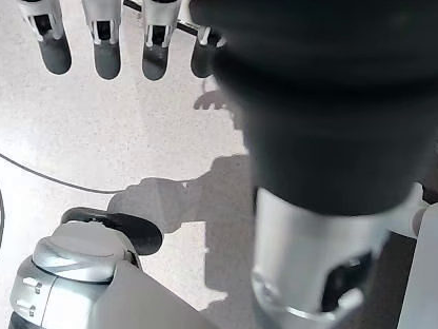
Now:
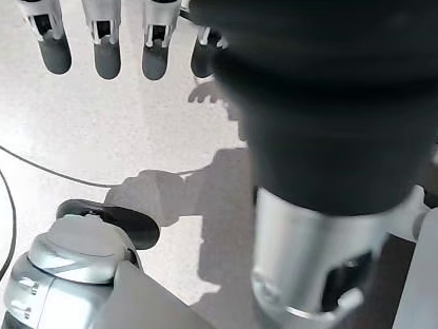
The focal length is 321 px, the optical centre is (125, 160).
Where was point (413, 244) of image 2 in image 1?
[414, 240]
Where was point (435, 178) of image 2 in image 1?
[436, 177]
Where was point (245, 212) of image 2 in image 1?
[247, 215]
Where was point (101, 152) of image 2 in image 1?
[103, 161]
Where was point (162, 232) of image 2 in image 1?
[165, 238]
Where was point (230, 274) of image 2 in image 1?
[234, 278]
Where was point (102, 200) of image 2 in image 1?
[105, 208]
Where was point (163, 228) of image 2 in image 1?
[166, 234]
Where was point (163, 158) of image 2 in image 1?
[164, 165]
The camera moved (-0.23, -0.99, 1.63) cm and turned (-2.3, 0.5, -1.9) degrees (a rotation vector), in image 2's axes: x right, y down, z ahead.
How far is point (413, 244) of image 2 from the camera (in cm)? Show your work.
In image 1: (414, 240)
Lens distortion: too large to triangulate
Estimated depth ≈ 63.0 cm
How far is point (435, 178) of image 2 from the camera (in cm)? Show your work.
In image 1: (436, 177)
Lens distortion: too large to triangulate
Estimated depth ≈ 68.4 cm
